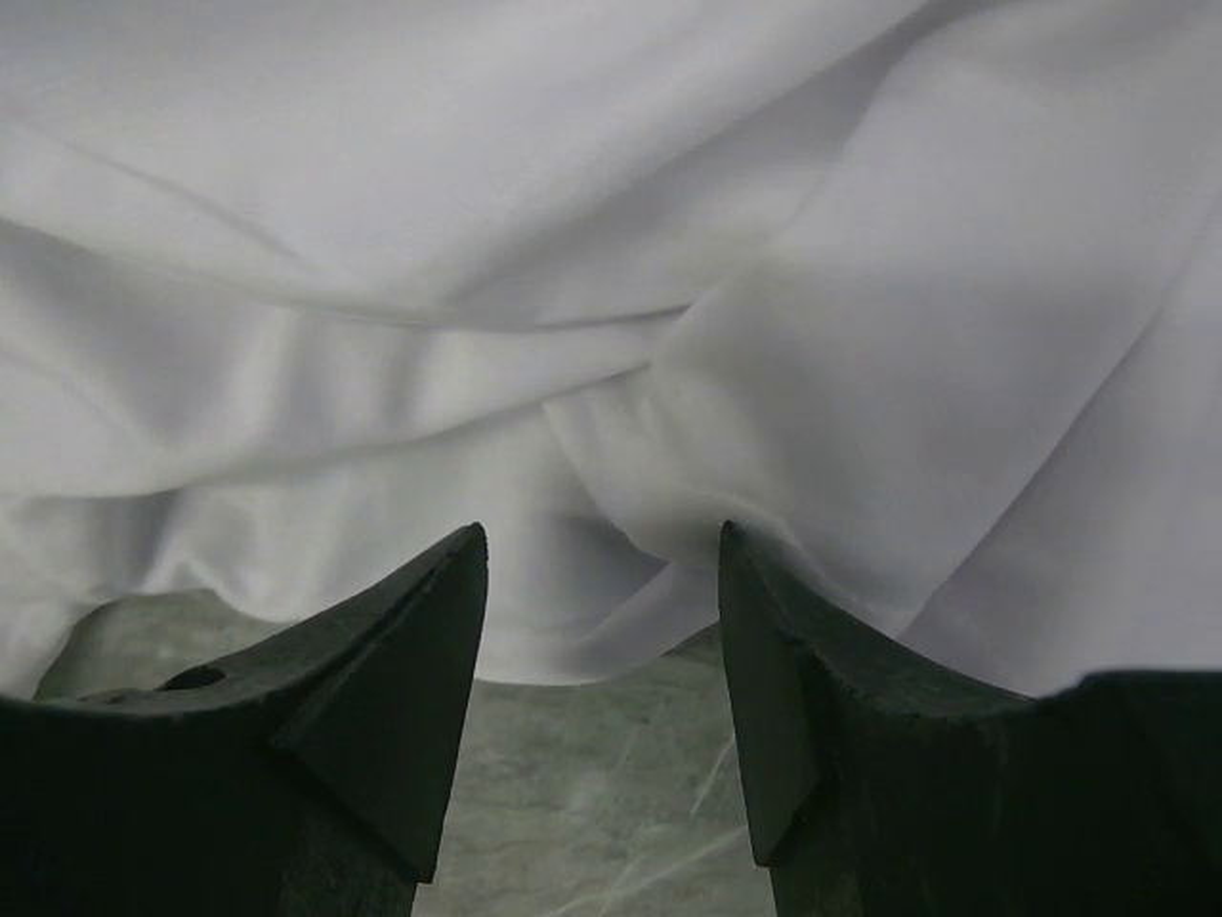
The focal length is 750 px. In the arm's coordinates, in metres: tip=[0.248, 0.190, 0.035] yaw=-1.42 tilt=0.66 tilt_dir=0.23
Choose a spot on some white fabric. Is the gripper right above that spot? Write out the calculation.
White fabric: at (596, 277)
Spot straight below the gripper: (606, 528)
Error right in the picture ≈ -0.001 m
Error up in the picture ≈ 0.052 m
Picture right, in the arm's axes = (cos(yaw), sin(yaw)) = (cos(-1.42), sin(-1.42)) = (0.150, -0.989)
Picture up, in the arm's axes = (-sin(yaw), cos(yaw)) = (0.989, 0.150)
Move = error right × picture right + error up × picture up = -0.001 × (0.150, -0.989) + 0.052 × (0.989, 0.150) = (0.051, 0.009) m
Goal = tip + move = (0.248, 0.190) + (0.051, 0.009) = (0.299, 0.199) m
Distance to move = √(0.051² + 0.009²) = 0.052 m
Lined up (within 0.02 m)? 0.052 ≥ 0.02, so no
